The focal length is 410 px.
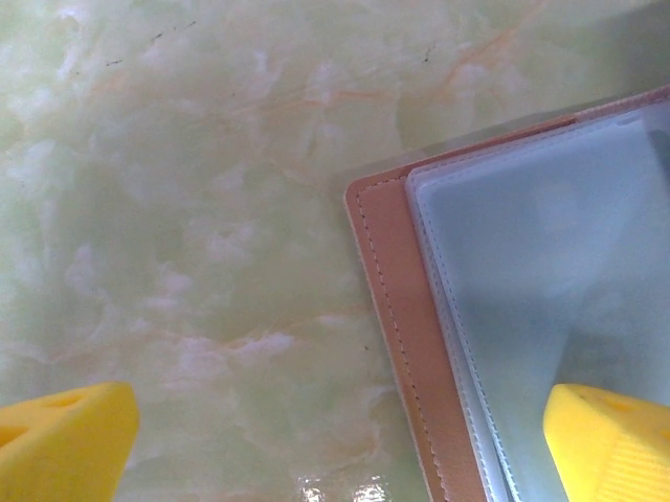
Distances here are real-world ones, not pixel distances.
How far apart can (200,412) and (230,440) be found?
0.039 ft

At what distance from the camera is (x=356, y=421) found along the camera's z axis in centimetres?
11.0

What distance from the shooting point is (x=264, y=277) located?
11.7cm

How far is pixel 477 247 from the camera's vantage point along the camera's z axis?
100mm

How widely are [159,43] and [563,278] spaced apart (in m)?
0.134

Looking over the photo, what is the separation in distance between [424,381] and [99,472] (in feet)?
0.247

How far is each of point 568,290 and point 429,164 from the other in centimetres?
4.6

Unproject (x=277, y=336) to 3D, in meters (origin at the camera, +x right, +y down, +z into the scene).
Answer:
(-0.016, 0.024, 0.115)

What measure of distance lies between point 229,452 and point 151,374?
0.032 metres

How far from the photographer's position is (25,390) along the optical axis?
0.422 feet

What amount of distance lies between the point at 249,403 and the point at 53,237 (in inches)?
3.23

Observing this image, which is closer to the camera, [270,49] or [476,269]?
[476,269]

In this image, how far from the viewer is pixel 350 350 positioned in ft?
0.364

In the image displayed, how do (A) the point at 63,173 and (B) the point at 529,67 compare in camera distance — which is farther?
(A) the point at 63,173

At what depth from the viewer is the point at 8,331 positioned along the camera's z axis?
0.429 ft

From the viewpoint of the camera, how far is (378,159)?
0.370ft

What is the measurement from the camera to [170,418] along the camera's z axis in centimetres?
11.9

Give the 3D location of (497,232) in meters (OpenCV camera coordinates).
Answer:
(0.039, -0.004, 0.099)

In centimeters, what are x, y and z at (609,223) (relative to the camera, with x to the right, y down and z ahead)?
(6.4, -0.6, 9.5)

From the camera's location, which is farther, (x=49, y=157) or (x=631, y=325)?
(x=49, y=157)

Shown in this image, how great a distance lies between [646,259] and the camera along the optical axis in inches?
3.70
